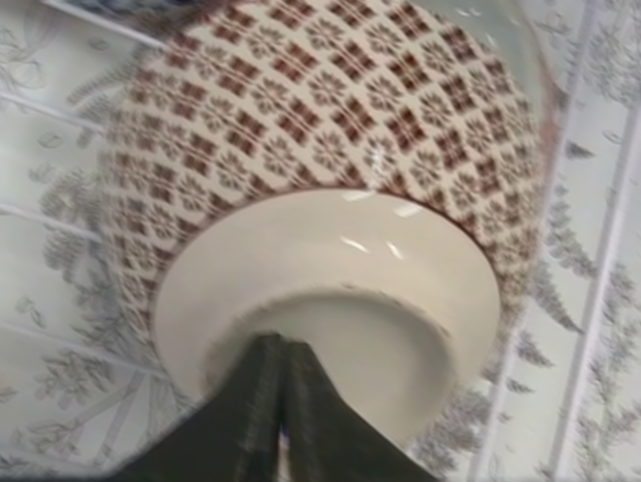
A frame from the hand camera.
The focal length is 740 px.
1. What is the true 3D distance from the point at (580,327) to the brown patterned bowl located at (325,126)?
17cm
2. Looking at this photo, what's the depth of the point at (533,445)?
26cm
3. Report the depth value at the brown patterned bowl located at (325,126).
14cm
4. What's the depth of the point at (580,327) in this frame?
27cm
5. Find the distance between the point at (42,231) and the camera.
22cm
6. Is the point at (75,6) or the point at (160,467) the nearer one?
The point at (160,467)
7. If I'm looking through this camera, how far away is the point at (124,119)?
16cm
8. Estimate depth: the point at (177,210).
14cm
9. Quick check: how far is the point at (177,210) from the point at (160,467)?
7cm
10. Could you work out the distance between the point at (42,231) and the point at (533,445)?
18cm
